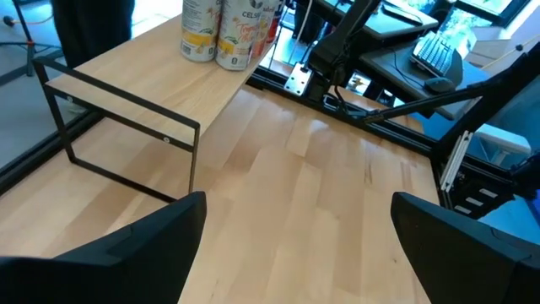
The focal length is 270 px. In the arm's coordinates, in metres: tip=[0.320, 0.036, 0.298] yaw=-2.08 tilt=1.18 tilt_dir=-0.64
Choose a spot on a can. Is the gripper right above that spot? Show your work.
Can: at (205, 24)
Where the gripper would land: below the image
Error right in the image ≈ -0.091 m
Error up in the image ≈ 0.360 m
Image right, in the arm's axes = (cos(yaw), sin(yaw)) = (cos(-2.08), sin(-2.08)) = (-0.487, -0.873)
Image up, in the arm's axes = (-sin(yaw), cos(yaw)) = (0.873, -0.487)
Move = error right · image right + error up · image up = -0.091 · (-0.487, -0.873) + 0.360 · (0.873, -0.487) = (0.359, -0.096) m
New position = tip + move = (0.320, 0.036) + (0.359, -0.096) = (0.679, -0.060) m
Distance to move = √(0.359² + (-0.096)²) = 0.372 m
Lined up (within 0.02 m)? 0.372 ≥ 0.02, so no
